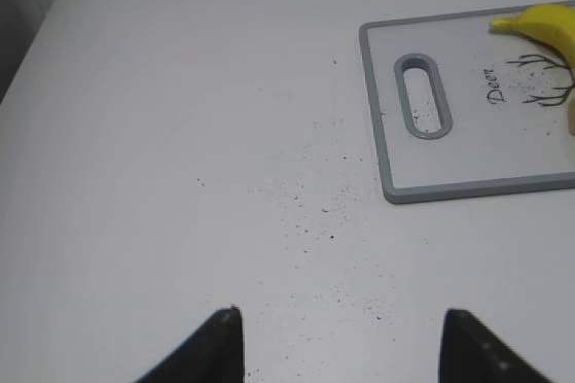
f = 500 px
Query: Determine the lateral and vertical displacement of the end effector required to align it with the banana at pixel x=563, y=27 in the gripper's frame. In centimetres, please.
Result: 20.0 centimetres right / 6.8 centimetres up
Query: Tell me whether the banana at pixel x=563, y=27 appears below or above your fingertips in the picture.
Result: above
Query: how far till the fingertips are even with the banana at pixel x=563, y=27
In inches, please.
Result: 14.9 inches
